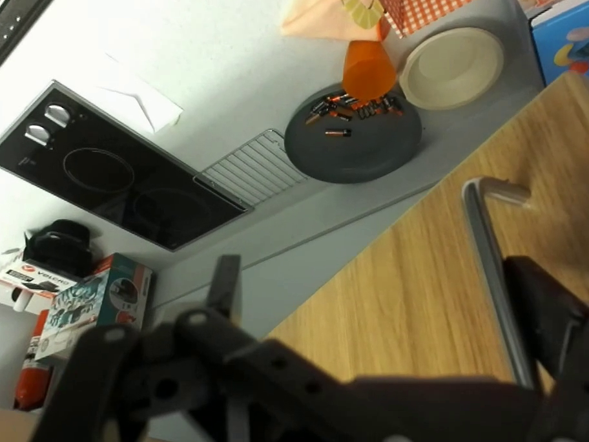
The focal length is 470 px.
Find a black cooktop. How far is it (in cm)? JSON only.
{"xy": [65, 148], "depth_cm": 95.4}
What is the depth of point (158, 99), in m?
0.85
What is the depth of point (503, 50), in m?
0.73
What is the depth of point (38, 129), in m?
0.91
